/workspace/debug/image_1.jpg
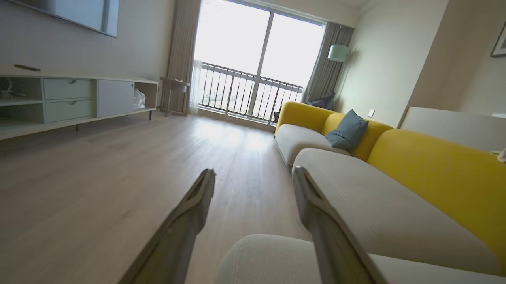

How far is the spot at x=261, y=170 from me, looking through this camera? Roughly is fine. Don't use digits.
one hundred seventy-three centimetres

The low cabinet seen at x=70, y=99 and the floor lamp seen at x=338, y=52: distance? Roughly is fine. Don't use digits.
three hundred fifteen centimetres

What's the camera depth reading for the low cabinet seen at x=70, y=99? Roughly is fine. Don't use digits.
one hundred thirty-two centimetres

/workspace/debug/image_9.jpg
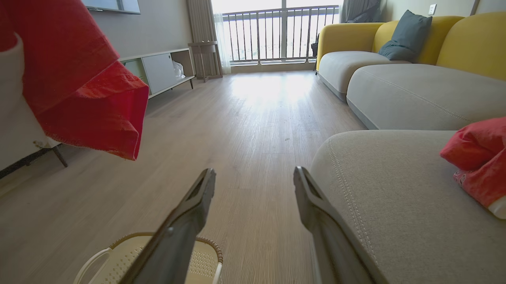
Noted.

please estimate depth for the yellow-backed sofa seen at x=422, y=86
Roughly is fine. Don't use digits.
seventy-seven centimetres

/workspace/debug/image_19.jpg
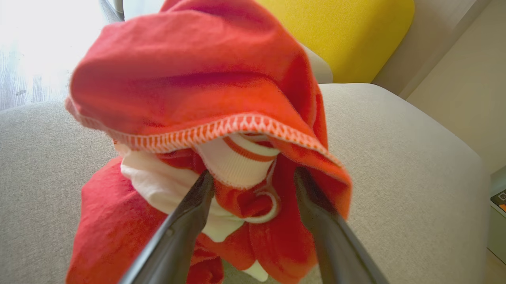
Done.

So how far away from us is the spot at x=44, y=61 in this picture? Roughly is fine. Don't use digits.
eighty-three centimetres

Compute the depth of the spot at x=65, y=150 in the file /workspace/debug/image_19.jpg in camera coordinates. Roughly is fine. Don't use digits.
fifty-seven centimetres

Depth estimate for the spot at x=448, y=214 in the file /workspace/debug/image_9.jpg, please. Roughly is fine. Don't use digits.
twenty-three centimetres

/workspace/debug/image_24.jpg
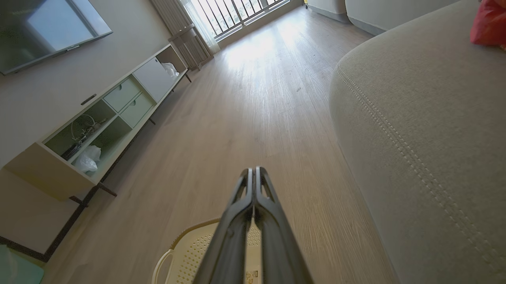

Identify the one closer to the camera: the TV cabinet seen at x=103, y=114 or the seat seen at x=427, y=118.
the seat

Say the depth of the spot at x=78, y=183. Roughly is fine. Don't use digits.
one hundred ten centimetres

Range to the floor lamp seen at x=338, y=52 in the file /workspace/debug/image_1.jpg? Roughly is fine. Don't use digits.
two hundred eighty-eight centimetres

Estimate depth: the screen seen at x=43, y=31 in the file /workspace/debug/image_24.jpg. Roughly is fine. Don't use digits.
one hundred thirty-four centimetres

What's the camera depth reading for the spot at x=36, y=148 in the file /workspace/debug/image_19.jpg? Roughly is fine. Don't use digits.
fifty-five centimetres

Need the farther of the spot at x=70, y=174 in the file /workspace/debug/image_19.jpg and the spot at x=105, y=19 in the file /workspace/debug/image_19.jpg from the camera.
the spot at x=105, y=19 in the file /workspace/debug/image_19.jpg

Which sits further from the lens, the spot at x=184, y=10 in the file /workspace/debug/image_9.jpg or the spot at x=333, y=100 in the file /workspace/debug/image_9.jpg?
the spot at x=184, y=10 in the file /workspace/debug/image_9.jpg

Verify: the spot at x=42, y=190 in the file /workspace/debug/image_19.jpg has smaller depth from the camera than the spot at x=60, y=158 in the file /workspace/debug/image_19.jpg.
yes

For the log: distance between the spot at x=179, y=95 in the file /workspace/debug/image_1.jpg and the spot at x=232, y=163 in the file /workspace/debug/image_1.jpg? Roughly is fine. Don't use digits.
one hundred eighty-five centimetres

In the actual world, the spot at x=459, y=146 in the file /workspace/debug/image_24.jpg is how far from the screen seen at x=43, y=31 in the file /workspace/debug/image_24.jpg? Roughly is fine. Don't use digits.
two hundred twenty-three centimetres

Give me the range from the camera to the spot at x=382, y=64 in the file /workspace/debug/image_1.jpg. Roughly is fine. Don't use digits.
two hundred six centimetres

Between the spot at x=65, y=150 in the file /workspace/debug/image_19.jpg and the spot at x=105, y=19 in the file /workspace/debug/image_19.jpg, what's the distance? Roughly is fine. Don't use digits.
one hundred seventeen centimetres

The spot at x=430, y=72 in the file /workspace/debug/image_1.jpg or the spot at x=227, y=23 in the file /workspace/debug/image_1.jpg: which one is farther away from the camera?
the spot at x=227, y=23 in the file /workspace/debug/image_1.jpg

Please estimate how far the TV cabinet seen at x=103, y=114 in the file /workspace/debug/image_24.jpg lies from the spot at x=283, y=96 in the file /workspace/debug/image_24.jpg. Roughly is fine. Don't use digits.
one hundred twenty-eight centimetres

